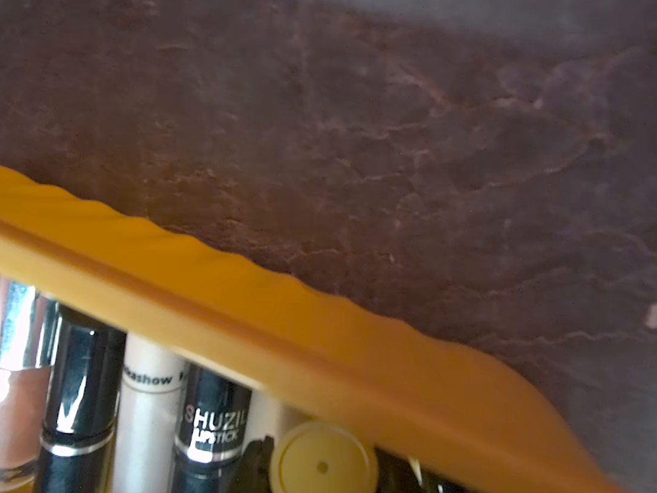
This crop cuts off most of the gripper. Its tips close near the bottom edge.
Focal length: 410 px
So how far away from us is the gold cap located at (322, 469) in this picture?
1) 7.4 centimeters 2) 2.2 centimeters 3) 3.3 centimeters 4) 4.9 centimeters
1)

